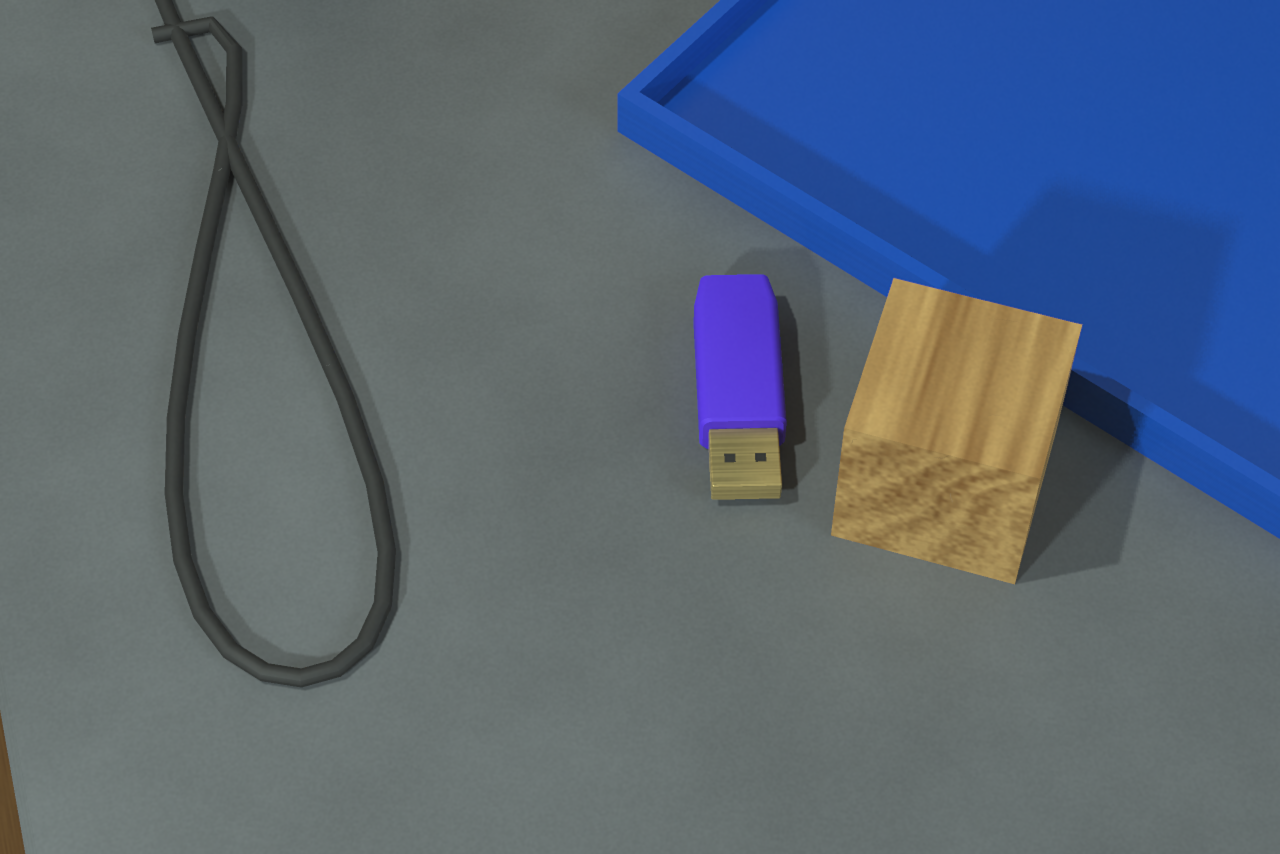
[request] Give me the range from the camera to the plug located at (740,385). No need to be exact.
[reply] 0.43 m
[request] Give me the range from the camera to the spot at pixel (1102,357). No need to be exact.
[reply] 0.45 m
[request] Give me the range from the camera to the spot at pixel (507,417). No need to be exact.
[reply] 0.44 m
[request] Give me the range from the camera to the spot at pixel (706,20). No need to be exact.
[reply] 0.48 m
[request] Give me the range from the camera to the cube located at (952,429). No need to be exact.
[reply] 0.40 m
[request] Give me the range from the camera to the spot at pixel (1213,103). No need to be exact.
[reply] 0.48 m
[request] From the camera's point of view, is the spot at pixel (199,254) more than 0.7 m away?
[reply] no
